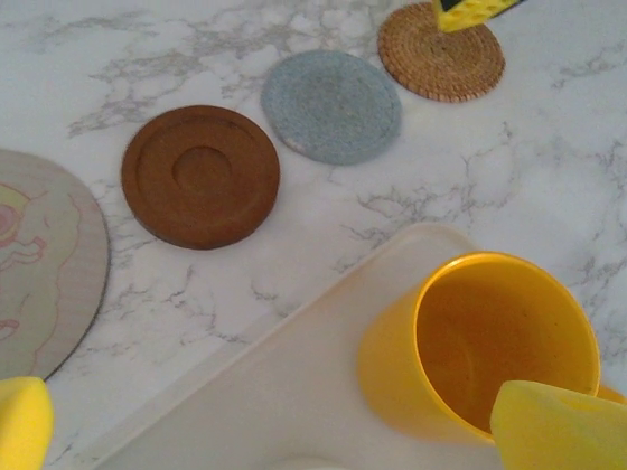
<question>Which way, left or right, should you tell someone standing in front of the camera and facing it to turn so the brown coaster at pixel column 199, row 167 is straight ahead?</question>
<answer>right</answer>
<question>Which vertical line of a 3x3 composition grid lies closer to the yellow cup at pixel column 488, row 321: left or right?</question>
<answer>right</answer>
